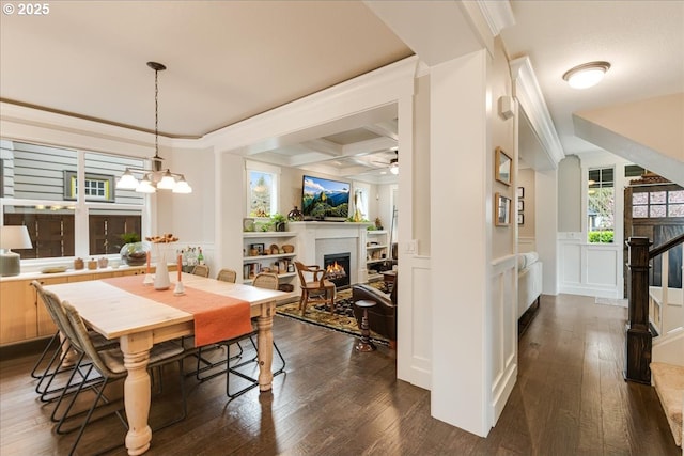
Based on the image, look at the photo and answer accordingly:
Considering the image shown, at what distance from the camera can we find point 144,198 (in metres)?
4.61

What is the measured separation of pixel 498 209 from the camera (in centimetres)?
213

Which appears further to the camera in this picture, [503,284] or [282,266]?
[282,266]

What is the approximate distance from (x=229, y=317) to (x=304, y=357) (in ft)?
4.14

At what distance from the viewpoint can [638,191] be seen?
526 cm

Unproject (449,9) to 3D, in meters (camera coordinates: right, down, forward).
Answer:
(0.53, -1.09, 1.54)

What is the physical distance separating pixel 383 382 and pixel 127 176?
2.90 m

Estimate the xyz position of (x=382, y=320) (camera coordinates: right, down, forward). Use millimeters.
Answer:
(420, 975, 3264)

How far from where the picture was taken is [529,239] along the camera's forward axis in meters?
5.91

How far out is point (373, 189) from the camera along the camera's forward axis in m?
8.32

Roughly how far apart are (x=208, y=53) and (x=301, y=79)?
32.3 inches

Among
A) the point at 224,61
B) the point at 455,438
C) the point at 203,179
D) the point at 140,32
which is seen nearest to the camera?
the point at 455,438

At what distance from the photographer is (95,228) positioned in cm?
418

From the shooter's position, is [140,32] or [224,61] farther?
[224,61]

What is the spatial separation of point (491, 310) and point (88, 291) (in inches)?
129

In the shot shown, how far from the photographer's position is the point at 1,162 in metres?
3.49

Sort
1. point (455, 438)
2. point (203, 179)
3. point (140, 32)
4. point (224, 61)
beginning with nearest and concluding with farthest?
point (455, 438) → point (140, 32) → point (224, 61) → point (203, 179)

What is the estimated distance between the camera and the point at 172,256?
4.75 metres

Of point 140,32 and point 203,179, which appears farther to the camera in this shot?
point 203,179

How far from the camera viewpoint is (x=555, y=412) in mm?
2170

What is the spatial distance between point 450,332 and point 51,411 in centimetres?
284

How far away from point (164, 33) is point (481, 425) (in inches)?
134

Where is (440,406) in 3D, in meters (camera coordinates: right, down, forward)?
(0.66, 1.19, 2.07)
